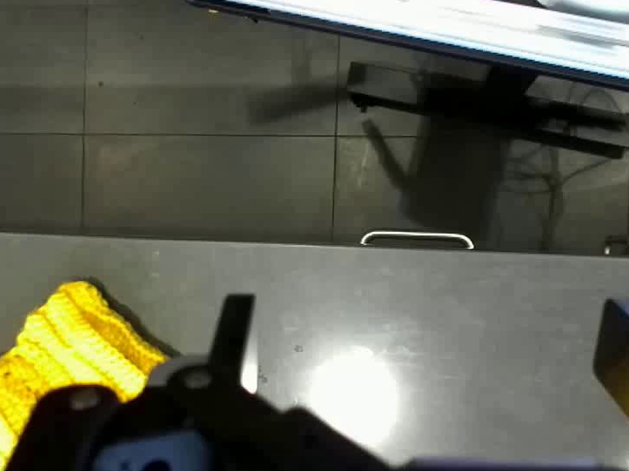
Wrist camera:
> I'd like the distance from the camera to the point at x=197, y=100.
1.443 m
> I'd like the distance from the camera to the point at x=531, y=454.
0.452 m
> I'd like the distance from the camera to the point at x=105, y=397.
0.108 m
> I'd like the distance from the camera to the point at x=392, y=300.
0.469 m
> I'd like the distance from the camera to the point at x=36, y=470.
0.090 m
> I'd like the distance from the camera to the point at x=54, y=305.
0.498 m
